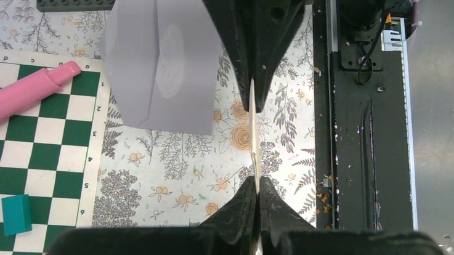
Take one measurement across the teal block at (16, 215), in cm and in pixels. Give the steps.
Real size ≈ 5.0 cm
Edge pixels: (15, 195), (18, 233)
Size in pixels = √((18 − 15)² + (233 − 195)²) = 38 px
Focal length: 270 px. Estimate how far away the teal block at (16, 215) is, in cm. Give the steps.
Distance = focal length × real size / size in pixels = 270 × 5.0 / 38 = 35.5 cm
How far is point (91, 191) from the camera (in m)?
0.370
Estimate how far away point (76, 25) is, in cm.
39.4
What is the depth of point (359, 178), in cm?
40.9
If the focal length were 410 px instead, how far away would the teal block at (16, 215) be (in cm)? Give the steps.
Distance = focal length × real size / size in pixels = 410 × 5.0 / 38 = 53.9 cm
